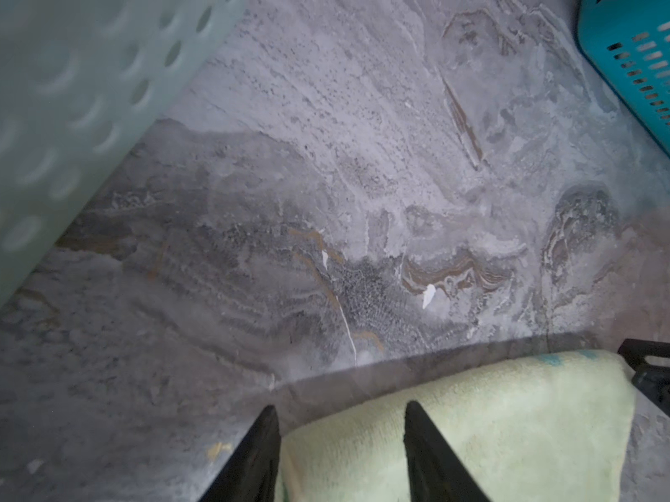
Hey, is the teal basket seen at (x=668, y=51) within 50 cm of your fingertips right now?
A) No B) Yes
B
Hey, is the pale yellow-green towel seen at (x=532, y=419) within 10 cm of your fingertips right now?
A) No B) Yes
A
